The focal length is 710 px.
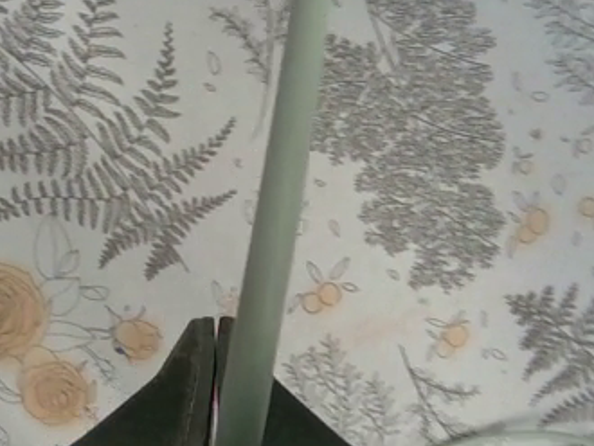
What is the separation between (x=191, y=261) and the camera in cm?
28.1

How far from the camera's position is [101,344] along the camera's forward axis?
27.7 centimetres

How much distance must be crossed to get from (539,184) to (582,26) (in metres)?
0.067

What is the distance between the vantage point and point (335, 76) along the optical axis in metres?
0.285

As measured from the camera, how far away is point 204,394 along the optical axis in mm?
99

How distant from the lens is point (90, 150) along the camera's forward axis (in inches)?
10.46

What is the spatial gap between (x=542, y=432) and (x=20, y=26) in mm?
282

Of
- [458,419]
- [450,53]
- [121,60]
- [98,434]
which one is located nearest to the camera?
[98,434]

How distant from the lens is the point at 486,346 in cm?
31.7

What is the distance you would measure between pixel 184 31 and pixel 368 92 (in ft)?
0.251

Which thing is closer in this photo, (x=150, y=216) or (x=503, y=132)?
(x=150, y=216)

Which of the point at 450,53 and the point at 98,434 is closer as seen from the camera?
the point at 98,434

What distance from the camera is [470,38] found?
29.6 centimetres

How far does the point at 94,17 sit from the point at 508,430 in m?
0.250

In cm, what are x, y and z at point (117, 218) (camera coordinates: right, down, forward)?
(-7.0, -0.2, 27.2)

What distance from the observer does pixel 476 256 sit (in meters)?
0.310

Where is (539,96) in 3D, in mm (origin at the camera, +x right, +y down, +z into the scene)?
(100, -53, 306)

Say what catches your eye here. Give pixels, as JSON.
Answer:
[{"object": "thin cable", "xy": [292, 146]}]
